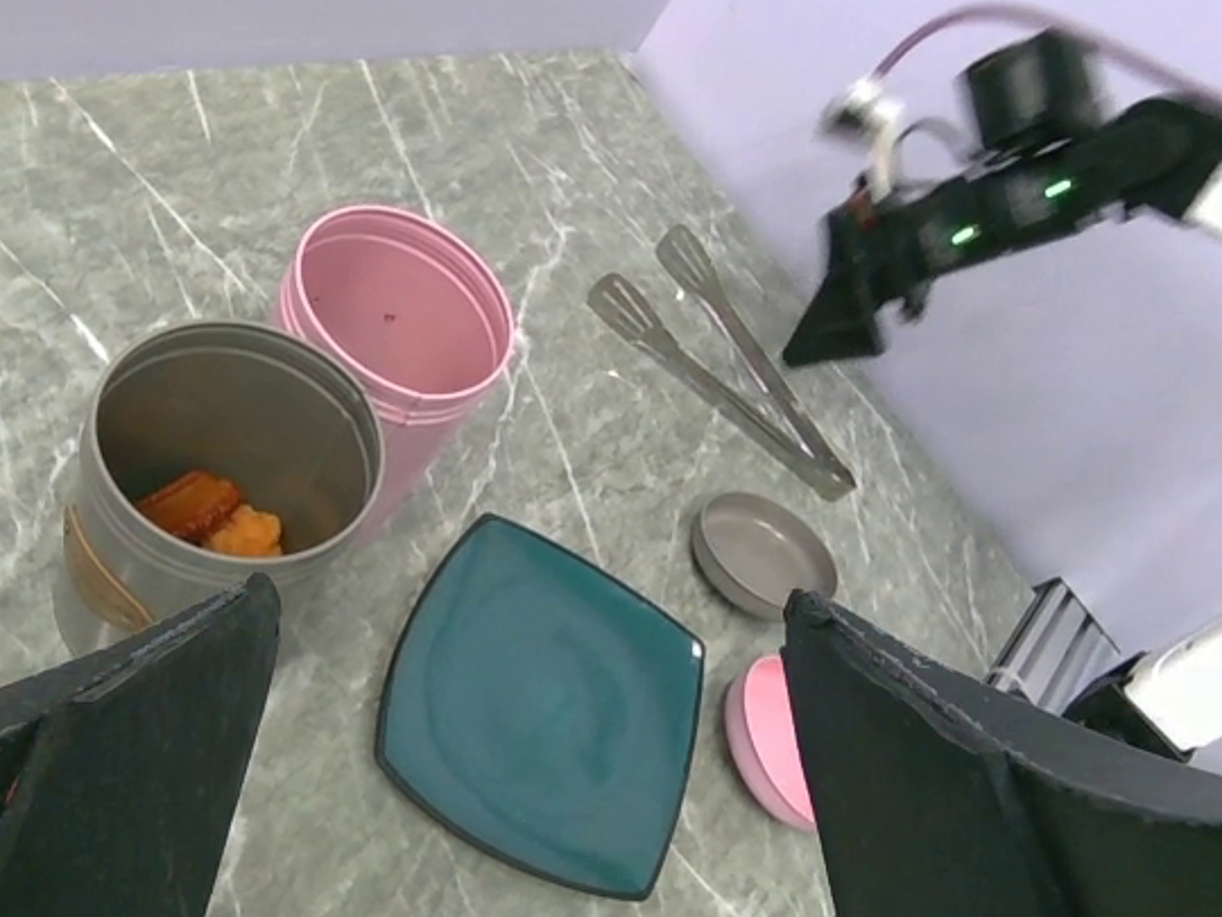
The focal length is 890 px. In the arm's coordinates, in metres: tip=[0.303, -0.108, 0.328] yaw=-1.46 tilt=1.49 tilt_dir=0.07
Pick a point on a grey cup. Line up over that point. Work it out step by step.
Grey cup: at (216, 496)
Where the gripper would land: (201, 900)
Gap right in the picture: about -0.041 m
Gap up in the picture: about 0.163 m
Picture right, in the arm's axes = (cos(yaw), sin(yaw)) = (cos(-1.46), sin(-1.46)) = (0.111, -0.994)
Picture up, in the arm's axes = (-sin(yaw), cos(yaw)) = (0.994, 0.111)
Move = gap right * picture right + gap up * picture up = -0.041 * (0.111, -0.994) + 0.163 * (0.994, 0.111) = (0.157, 0.059) m
New position = tip + move = (0.303, -0.108) + (0.157, 0.059) = (0.460, -0.049) m
Distance to move = sqrt(0.157^2 + 0.059^2) = 0.168 m
Already lined up (within 0.02 m)? 0.168 >= 0.02, so no
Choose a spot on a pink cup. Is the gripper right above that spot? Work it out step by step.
Pink cup: at (401, 327)
Where the gripper would land: (201, 900)
Gap right in the picture: about 0.025 m
Gap up in the picture: about 0.277 m
Picture right, in the arm's axes = (cos(yaw), sin(yaw)) = (cos(-1.46), sin(-1.46)) = (0.111, -0.994)
Picture up, in the arm's axes = (-sin(yaw), cos(yaw)) = (0.994, 0.111)
Move = gap right * picture right + gap up * picture up = 0.025 * (0.111, -0.994) + 0.277 * (0.994, 0.111) = (0.278, 0.006) m
New position = tip + move = (0.303, -0.108) + (0.278, 0.006) = (0.581, -0.102) m
Distance to move = sqrt(0.278^2 + 0.006^2) = 0.278 m
Lined up (within 0.02 m)? 0.278 >= 0.02, so no
